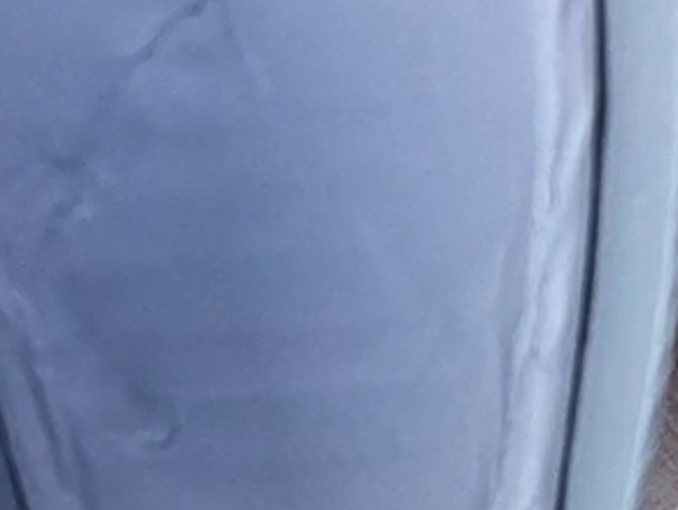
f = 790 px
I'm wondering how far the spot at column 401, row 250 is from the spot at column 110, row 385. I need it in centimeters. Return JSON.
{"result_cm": 2.2}
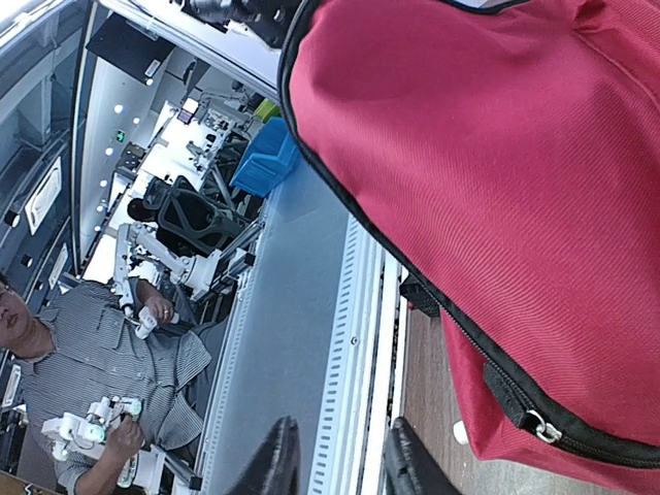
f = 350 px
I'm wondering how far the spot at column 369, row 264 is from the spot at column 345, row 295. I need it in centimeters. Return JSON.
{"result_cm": 5.4}
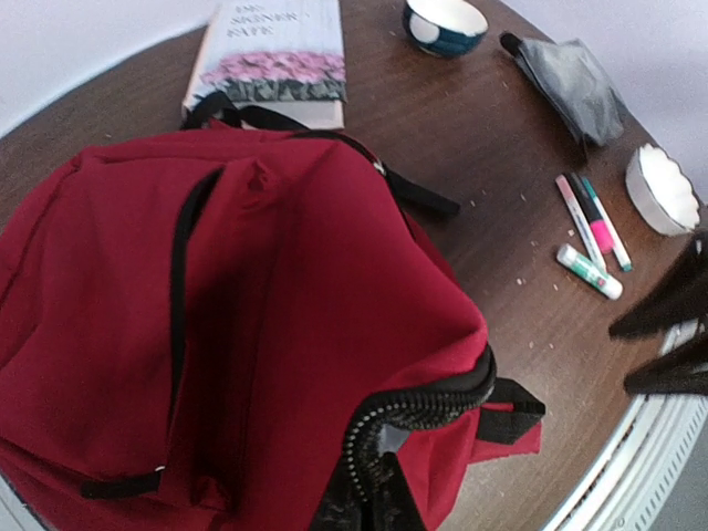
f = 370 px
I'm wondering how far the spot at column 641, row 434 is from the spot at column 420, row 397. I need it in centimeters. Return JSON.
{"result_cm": 38.1}
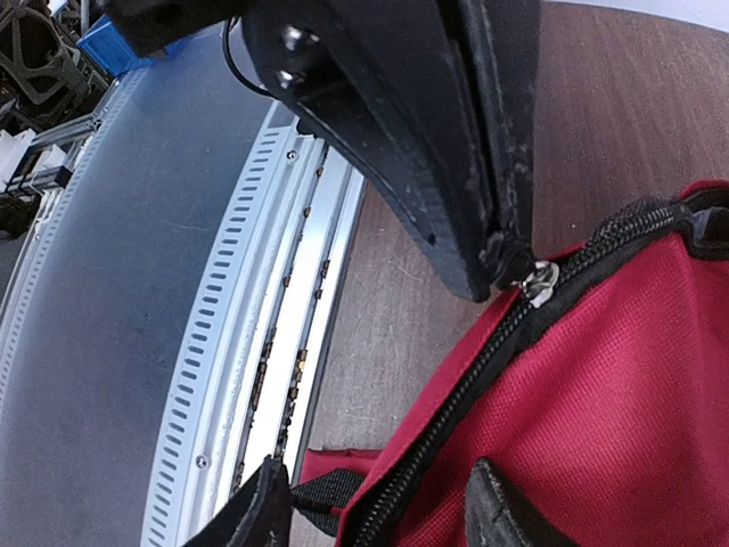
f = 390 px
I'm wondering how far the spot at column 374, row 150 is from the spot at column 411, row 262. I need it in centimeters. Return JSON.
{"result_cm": 19.3}
